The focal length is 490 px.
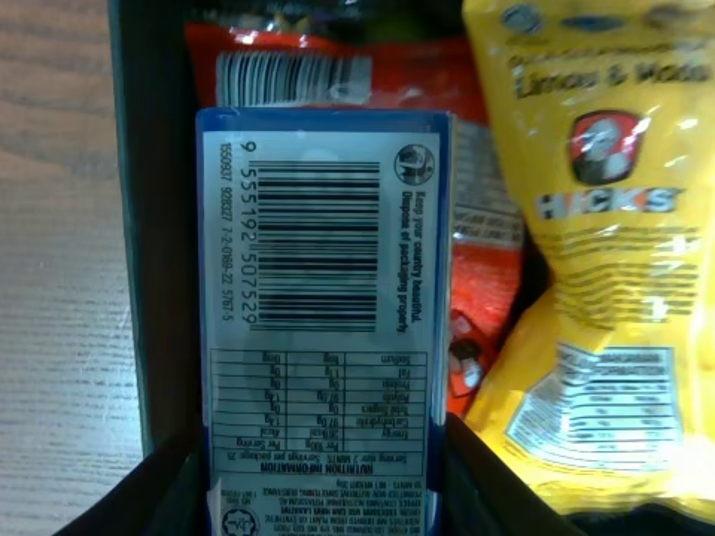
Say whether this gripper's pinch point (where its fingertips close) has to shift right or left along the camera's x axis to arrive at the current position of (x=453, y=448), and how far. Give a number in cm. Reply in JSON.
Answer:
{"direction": "right", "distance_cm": 2.4}

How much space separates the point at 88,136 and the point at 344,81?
0.103 meters

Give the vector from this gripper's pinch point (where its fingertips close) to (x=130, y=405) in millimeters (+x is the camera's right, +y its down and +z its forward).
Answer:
(-81, 21, 89)

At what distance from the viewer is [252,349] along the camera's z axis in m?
0.076

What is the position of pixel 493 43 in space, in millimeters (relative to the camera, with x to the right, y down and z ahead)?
(32, -52, 115)

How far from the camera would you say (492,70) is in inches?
4.53

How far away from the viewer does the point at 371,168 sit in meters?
0.074

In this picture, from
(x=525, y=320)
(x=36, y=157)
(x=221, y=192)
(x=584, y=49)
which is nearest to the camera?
(x=221, y=192)

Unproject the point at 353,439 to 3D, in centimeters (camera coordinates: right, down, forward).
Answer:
(-0.1, 2.8, 7.8)

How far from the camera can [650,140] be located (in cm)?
11.1

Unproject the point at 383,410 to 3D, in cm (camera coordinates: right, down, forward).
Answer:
(0.4, 2.3, 7.8)

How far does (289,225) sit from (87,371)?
5.88 inches

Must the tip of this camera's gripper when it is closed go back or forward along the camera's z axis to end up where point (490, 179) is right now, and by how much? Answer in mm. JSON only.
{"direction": "forward", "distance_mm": 31}

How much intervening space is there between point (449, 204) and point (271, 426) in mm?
45

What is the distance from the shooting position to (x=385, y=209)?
0.246 ft

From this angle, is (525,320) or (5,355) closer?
(525,320)

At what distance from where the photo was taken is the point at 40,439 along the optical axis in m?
0.183

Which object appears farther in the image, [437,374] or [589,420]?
[589,420]

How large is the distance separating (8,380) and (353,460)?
0.555ft

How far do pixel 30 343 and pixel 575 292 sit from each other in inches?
7.43

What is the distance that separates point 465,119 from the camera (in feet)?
0.401

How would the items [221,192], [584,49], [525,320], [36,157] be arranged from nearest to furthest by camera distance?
1. [221,192]
2. [584,49]
3. [525,320]
4. [36,157]

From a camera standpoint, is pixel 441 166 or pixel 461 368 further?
pixel 461 368

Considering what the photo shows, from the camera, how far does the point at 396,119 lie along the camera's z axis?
7.4cm

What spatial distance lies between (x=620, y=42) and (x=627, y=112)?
0.015m

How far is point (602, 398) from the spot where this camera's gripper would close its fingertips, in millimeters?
75

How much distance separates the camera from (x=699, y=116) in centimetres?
11.0
